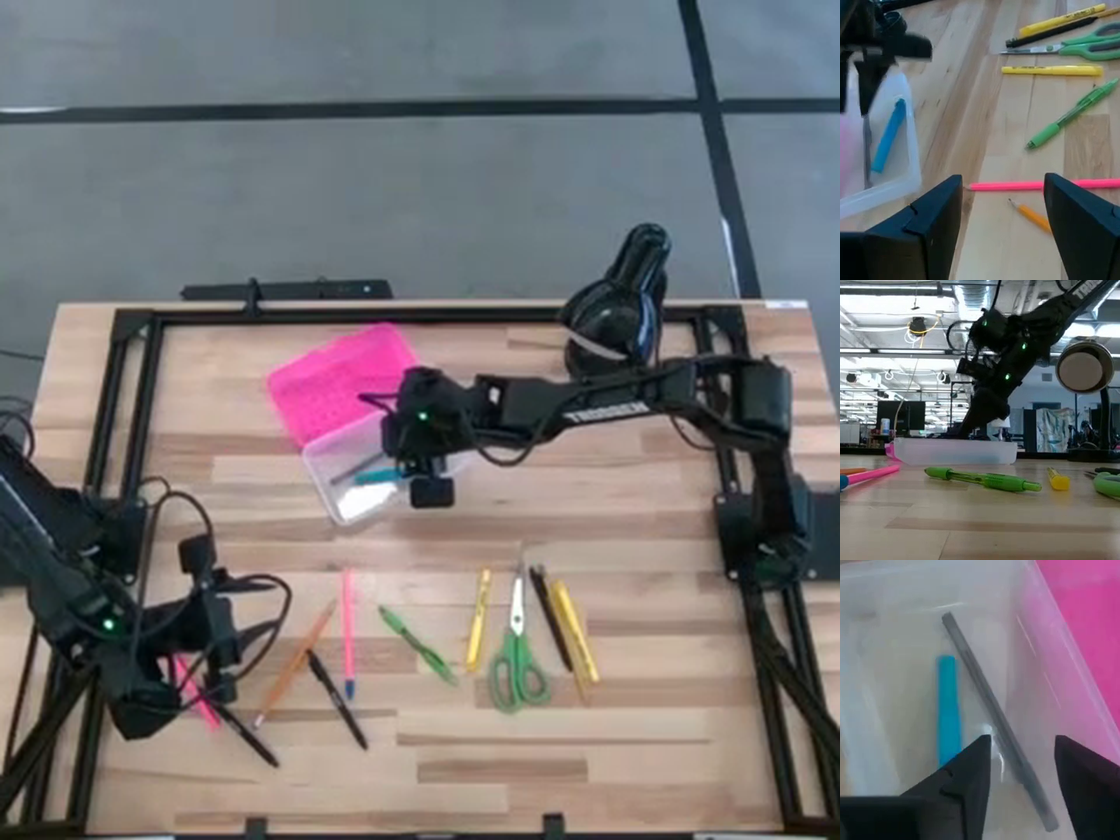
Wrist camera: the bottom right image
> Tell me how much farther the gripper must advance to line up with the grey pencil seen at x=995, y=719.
Something like 5.6 cm.
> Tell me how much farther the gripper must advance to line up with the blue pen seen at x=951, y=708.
Something like 4.2 cm.
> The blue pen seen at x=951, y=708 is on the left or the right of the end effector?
Confirmed: left.
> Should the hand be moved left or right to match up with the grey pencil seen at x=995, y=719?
I'm going with left.
